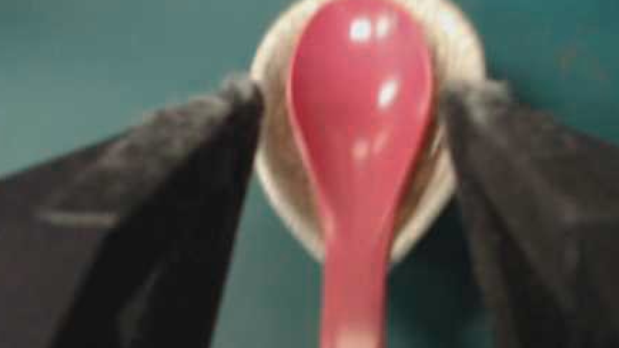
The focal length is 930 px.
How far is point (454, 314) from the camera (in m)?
0.231
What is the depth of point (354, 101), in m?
0.246
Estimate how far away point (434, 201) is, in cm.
22.4
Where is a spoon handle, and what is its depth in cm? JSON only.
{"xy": [357, 263], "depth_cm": 21.1}
